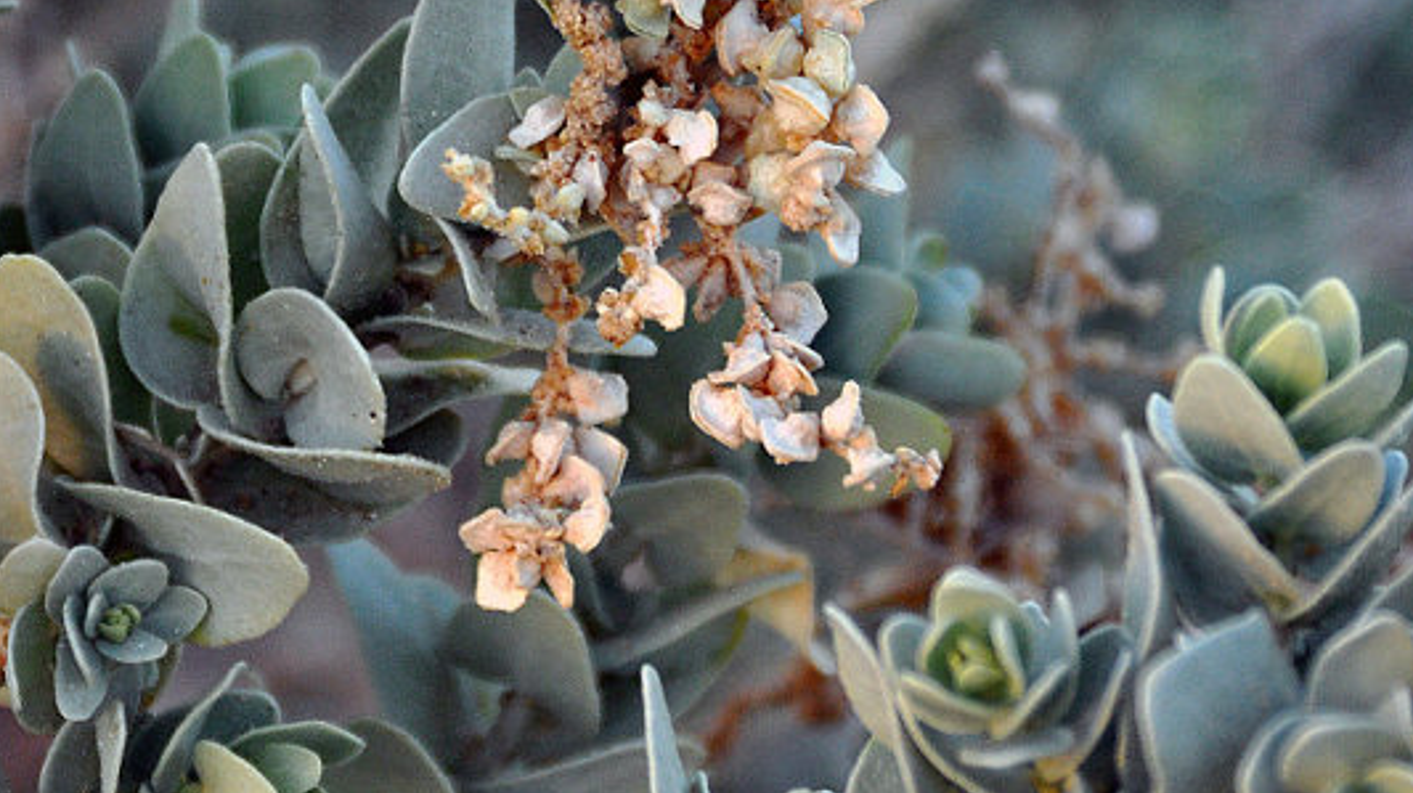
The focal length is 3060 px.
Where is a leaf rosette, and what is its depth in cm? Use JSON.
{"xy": [1284, 460], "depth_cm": 26.7}
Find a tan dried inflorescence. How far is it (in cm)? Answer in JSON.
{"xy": [685, 155], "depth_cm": 26.1}
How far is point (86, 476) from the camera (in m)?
0.291
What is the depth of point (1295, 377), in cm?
27.3
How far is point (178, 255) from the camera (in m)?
0.287
